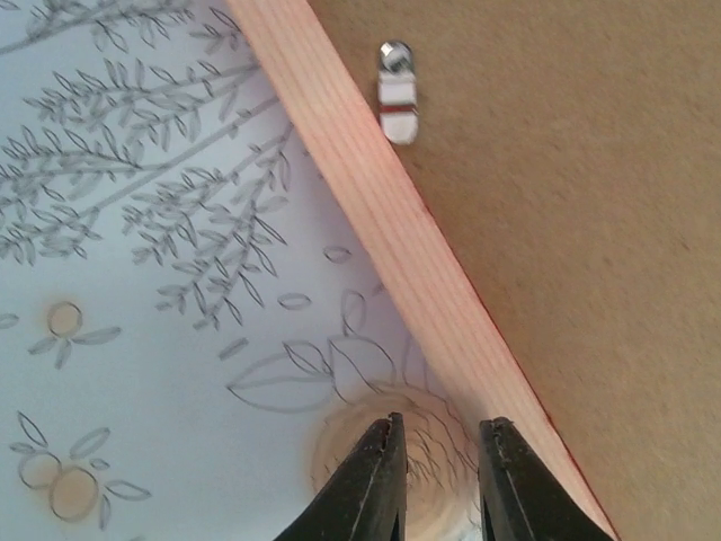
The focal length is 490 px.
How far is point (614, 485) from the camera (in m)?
0.107
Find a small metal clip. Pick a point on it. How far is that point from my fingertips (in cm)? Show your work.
Where the fingertips would meet: at (441, 445), depth ≈ 9.5 cm
Small metal clip: at (395, 73), depth ≈ 10.8 cm
Forward = object depth - fingertip depth = 10.8 - 9.5 = 1.3 cm
Right of the fingertips ≈ -1.0 cm
Down from the fingertips ≈ -7.8 cm
Straight-line distance = √(forward² + right² + down²) = √(1.3² + (-1.0)² + (-7.8)²) = 8.0 cm
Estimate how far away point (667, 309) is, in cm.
10.7
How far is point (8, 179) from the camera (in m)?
0.120
